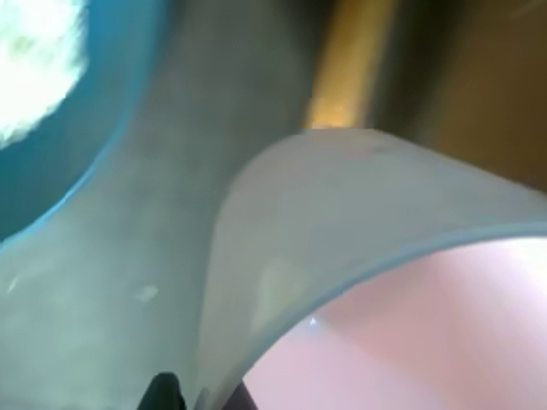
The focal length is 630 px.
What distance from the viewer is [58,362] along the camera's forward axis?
26.5cm

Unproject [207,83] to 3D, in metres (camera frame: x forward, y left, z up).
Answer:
(0.232, 0.025, 0.045)

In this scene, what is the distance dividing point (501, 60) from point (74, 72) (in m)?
0.162

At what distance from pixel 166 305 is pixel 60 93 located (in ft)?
0.330

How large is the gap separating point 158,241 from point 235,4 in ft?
0.319

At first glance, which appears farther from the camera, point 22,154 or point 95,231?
point 95,231

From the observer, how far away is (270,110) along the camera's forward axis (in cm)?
24.1

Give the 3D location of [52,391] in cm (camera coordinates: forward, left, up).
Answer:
(27.0, 9.9, -8.4)

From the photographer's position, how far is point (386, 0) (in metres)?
0.233

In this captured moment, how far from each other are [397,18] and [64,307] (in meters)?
0.175

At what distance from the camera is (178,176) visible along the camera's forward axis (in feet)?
0.798

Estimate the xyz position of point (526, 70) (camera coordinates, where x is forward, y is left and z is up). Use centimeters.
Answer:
(25.6, -9.6, 5.2)

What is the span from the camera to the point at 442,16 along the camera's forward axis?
0.240m

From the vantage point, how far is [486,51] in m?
0.249

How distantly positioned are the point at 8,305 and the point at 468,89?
0.674ft

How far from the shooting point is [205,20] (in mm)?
223

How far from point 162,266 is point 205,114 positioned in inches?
2.62

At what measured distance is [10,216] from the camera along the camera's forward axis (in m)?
0.195

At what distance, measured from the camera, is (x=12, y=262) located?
0.244 meters
